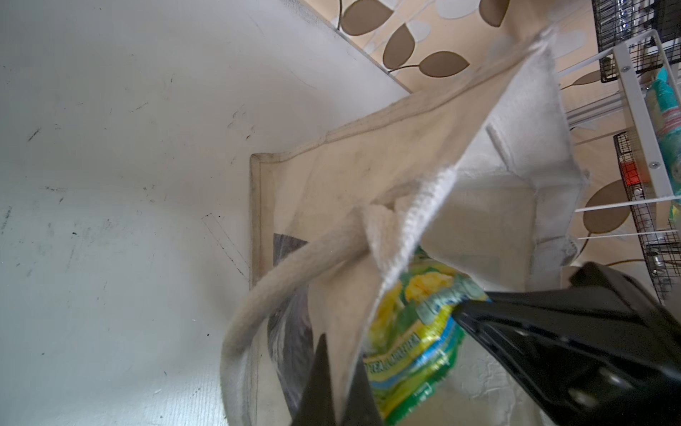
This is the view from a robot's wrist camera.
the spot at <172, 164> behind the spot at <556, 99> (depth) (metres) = 0.127
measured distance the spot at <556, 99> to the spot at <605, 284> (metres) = 0.106
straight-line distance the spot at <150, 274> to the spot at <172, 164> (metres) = 0.108
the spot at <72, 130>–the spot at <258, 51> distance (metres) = 0.238
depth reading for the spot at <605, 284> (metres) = 0.142
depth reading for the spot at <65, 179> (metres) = 0.205
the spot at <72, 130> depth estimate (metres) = 0.213
